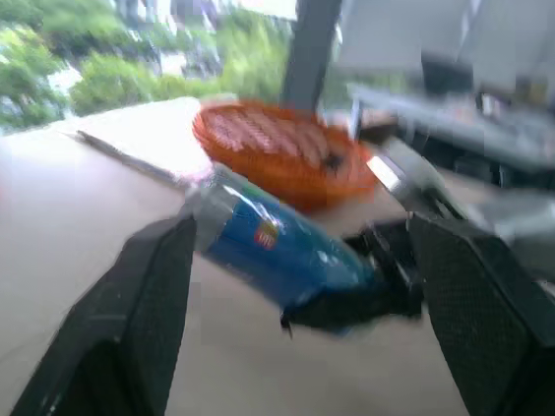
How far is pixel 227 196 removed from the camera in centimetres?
21.4

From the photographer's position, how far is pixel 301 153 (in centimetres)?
55.3

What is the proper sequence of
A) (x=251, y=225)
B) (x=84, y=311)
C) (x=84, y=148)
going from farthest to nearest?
(x=84, y=148) > (x=251, y=225) > (x=84, y=311)

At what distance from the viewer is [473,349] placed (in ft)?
0.240

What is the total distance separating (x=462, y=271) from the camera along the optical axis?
0.249 feet

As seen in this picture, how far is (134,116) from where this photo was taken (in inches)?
26.47

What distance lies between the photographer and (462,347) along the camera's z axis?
0.077m

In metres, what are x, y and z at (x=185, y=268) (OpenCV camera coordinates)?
(-0.022, 0.014, 0.090)

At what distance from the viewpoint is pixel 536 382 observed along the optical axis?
2.46 inches

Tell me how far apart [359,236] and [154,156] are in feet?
1.208

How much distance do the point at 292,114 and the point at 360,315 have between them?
458mm

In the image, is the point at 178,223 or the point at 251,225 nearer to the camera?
the point at 178,223

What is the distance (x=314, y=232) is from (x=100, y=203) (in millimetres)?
307

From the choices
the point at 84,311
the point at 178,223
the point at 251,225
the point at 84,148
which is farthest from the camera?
the point at 84,148

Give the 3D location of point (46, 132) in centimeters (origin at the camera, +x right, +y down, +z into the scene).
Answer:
(-36.2, -11.9, 59.1)

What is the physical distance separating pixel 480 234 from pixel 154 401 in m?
0.070

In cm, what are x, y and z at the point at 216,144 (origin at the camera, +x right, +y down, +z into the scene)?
(-7.3, -7.7, 46.4)

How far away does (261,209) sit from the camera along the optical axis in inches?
8.64

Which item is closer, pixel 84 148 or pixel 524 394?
pixel 524 394

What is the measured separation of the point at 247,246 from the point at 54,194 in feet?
1.107

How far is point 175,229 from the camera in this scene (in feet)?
0.274

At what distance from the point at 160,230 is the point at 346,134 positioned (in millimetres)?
544

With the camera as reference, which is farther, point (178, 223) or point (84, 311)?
point (178, 223)
